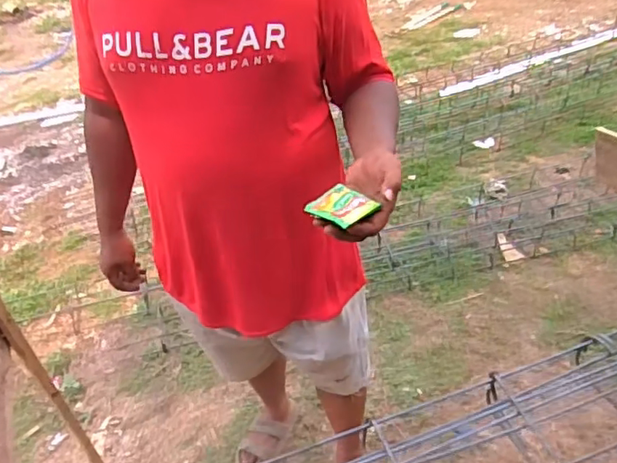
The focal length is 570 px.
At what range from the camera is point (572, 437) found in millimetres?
1644

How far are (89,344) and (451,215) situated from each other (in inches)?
62.35

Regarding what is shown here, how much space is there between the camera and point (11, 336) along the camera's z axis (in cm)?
113.9

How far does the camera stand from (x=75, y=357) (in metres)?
2.177

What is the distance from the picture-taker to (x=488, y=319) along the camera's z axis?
2.035 m

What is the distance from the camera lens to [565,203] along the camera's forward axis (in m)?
2.376

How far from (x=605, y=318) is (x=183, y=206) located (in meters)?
1.628

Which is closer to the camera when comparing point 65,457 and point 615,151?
point 615,151

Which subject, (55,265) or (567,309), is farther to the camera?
(55,265)

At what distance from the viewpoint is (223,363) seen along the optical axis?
1.342 metres

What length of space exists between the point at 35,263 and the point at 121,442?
1.162m

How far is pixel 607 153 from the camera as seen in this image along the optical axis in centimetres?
148.5

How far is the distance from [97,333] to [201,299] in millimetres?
1355

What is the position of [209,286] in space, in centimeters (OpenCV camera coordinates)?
(-18.2, 10.3, 105.8)

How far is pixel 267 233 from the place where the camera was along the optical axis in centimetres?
100.5

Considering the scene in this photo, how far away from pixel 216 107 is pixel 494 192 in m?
1.977

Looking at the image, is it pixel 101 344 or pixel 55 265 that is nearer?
pixel 101 344

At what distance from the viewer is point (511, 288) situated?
213.3 centimetres

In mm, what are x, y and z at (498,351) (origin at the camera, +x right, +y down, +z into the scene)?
(642, 405, 1885)

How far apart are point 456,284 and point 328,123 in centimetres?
136.4

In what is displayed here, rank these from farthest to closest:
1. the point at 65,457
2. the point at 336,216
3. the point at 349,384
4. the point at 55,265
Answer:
the point at 55,265 → the point at 65,457 → the point at 349,384 → the point at 336,216

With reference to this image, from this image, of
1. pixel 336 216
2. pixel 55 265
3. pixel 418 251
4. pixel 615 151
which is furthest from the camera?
pixel 55 265

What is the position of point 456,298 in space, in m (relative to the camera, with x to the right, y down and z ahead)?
(0.569, 0.256, 2.152)
